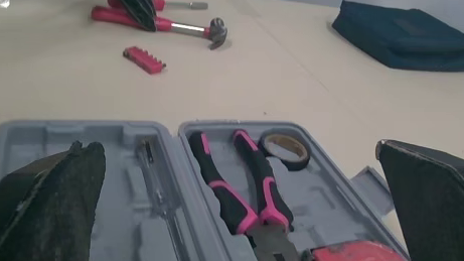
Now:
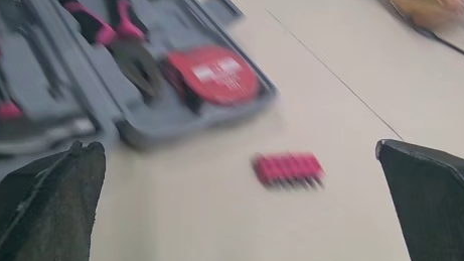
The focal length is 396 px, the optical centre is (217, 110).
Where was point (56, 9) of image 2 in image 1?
[200, 186]
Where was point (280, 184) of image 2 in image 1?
out of view
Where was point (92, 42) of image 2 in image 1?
[233, 231]
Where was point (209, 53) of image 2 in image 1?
[364, 252]
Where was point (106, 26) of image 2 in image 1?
[248, 210]
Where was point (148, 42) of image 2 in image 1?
[292, 231]
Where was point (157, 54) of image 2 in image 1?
[302, 248]
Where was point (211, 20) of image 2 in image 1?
[364, 203]
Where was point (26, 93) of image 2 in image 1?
out of view
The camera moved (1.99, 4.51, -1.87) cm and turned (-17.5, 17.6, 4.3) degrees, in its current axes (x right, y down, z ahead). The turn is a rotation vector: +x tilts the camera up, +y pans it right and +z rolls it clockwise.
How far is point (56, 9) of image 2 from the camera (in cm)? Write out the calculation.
Match in image 1: (200, 186)
Lens distortion: small
Corrected for the turn = (200, 186) rotated by (17.5, -17.6, -4.3) degrees = (74, 70)
Parallax in y = 70 - 9 = 61 px
Pixels from centre = 70 - 110 = -40 px
Depth = (focal length × move down - pixels from centre × move ahead) / parallax = (396 × 4.51 - (-40) × (-1.87)) / 61 = (1785.96 - 74.8) / 61 = 1711.16 / 61 = 28.1 cm
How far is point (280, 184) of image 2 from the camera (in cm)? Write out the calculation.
Match in image 1: out of view, so can't triangulate
Depth by eye ≈ 25.6 cm
